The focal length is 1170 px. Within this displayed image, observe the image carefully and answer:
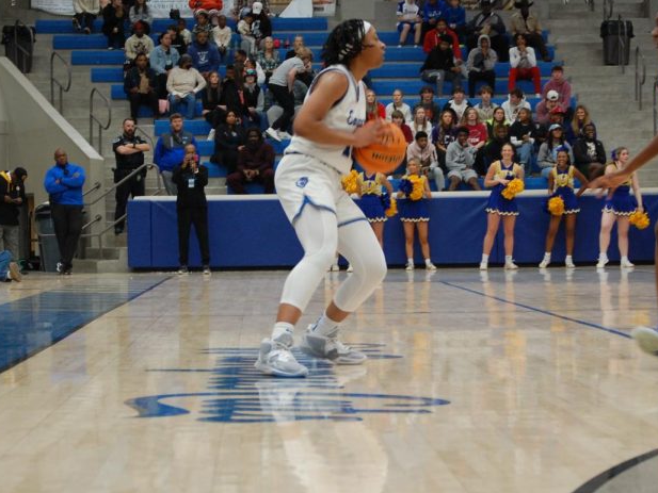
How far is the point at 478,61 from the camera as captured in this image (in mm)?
21673

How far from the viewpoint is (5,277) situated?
15.7 m

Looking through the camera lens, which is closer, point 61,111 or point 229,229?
point 229,229

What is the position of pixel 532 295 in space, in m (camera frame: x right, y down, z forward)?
(1.93, 0.46, 11.05)

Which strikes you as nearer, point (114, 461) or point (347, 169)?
point (114, 461)

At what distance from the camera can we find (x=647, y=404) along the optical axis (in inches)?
178

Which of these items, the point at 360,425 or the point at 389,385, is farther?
the point at 389,385

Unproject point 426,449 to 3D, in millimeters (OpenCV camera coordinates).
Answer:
(313, 657, 3763)

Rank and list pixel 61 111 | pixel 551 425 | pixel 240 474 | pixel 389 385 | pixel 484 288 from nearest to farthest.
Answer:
pixel 240 474 < pixel 551 425 < pixel 389 385 < pixel 484 288 < pixel 61 111

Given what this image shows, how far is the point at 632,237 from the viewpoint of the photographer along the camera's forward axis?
18.1m

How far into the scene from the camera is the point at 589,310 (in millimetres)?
9092

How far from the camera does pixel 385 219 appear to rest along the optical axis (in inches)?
687

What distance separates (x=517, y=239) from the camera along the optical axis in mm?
17847

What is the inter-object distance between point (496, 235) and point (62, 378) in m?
12.9

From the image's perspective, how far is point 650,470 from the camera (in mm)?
3386

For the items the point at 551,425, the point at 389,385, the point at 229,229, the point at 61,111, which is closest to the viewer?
the point at 551,425

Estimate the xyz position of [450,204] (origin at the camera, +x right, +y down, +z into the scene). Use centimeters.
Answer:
(187, -64, 1791)

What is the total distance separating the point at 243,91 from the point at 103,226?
11.1 feet

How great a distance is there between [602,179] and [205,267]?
1153 centimetres

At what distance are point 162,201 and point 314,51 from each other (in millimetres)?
7070

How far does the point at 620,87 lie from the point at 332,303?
61.0ft

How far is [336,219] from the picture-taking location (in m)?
5.82

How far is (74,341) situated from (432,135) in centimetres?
1254
